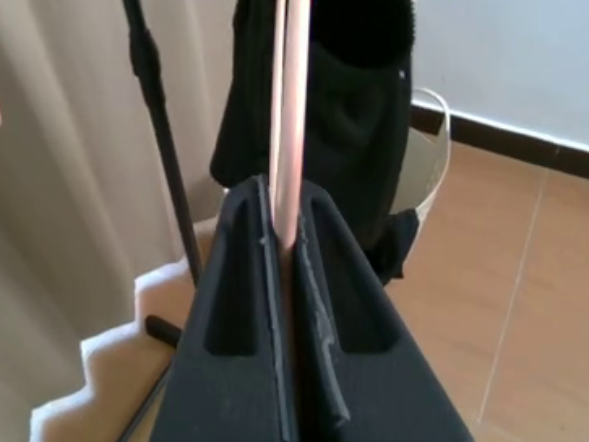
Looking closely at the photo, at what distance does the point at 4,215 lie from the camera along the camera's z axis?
761 mm

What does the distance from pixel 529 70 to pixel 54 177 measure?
1289 mm

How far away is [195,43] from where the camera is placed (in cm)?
95.9

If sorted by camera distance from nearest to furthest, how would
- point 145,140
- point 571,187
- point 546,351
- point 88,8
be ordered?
point 88,8, point 145,140, point 546,351, point 571,187

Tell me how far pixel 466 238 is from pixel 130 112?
0.95 metres

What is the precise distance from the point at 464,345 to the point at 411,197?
398 mm

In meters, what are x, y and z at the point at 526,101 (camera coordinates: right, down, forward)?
(0.656, -0.343, 1.576)

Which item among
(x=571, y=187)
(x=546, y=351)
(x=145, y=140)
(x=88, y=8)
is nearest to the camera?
(x=88, y=8)

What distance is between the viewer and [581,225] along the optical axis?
4.875ft

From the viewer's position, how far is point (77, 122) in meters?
0.81

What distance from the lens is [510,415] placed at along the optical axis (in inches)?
44.93

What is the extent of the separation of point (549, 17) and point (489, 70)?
216 mm

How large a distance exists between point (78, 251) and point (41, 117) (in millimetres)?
288

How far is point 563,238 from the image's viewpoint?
4.779ft

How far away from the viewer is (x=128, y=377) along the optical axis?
1.15m

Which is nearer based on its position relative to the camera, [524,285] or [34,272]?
[34,272]

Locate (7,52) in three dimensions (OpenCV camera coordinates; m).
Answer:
(-0.384, -0.225, 0.658)

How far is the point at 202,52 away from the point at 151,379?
71.1cm

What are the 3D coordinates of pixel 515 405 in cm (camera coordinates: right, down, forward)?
(45.9, 38.8, 115.7)

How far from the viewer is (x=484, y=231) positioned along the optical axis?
4.838 feet

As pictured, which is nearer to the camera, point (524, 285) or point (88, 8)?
point (88, 8)

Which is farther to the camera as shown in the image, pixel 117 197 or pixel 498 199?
pixel 498 199

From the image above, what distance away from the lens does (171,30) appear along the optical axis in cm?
89.5
